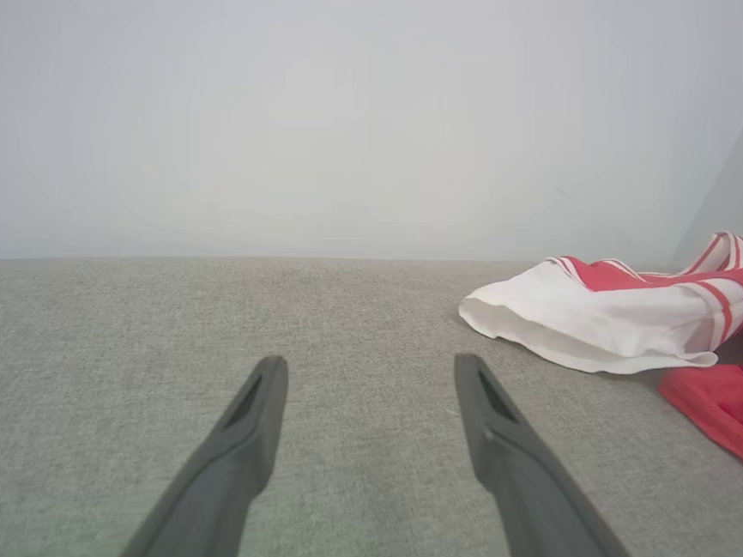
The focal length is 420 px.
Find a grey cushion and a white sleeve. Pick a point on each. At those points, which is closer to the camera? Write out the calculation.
Grey cushion: at (37, 376), depth ≈ 17.7 cm
White sleeve: at (624, 331), depth ≈ 22.2 cm
Comparison: 17.7 < 22.2
Closer: grey cushion
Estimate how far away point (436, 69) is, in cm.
41.6
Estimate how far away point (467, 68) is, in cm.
42.2
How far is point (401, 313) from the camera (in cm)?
25.2
